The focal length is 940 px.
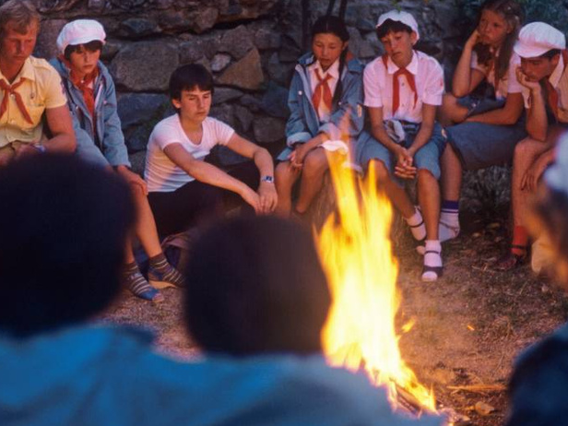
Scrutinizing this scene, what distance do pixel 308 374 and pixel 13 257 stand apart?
0.57 m

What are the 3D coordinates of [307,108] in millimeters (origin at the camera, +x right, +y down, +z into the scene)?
(154, -688, 6192)

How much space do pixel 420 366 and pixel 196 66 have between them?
2.29 meters

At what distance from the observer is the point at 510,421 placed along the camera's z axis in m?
1.79

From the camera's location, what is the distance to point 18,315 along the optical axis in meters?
1.63

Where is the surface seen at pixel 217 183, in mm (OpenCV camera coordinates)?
(-409, -183, 5741)

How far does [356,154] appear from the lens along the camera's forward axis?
6024 millimetres

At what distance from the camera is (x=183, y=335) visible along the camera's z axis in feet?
16.2

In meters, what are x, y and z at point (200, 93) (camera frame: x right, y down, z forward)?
(-0.51, -0.73, 5.70)

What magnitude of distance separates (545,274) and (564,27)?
2381 mm

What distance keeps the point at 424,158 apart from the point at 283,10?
1.70 m

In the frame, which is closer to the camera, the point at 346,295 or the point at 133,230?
the point at 133,230

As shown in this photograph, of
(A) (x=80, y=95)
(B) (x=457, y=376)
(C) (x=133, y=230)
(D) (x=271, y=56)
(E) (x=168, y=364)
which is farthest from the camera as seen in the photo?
(D) (x=271, y=56)

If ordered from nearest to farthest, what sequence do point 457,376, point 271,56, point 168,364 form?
point 168,364, point 457,376, point 271,56

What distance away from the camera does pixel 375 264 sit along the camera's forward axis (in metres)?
5.38

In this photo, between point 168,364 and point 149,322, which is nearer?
point 168,364

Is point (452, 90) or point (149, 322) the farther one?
point (452, 90)

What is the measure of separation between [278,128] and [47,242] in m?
5.27

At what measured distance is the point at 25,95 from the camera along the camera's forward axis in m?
5.19

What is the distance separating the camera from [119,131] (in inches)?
229

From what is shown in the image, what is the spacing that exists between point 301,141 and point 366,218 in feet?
2.15

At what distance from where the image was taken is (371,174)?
19.5 ft

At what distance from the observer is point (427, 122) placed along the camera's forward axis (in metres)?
5.99
